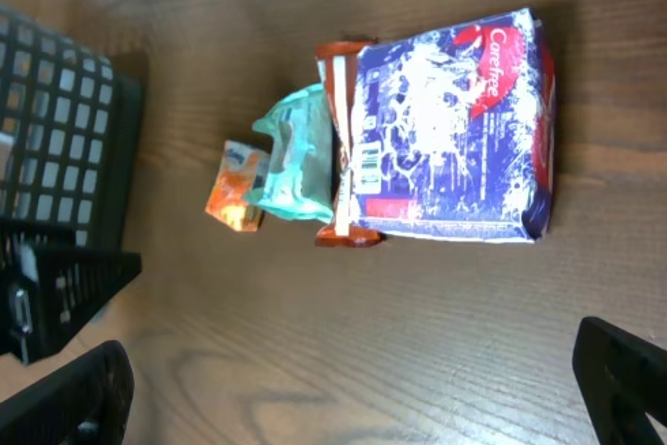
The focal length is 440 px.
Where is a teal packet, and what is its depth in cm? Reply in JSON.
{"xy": [293, 195], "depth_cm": 33.8}
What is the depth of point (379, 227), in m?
0.288
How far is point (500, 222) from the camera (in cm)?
23.3
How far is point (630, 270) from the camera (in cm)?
24.1
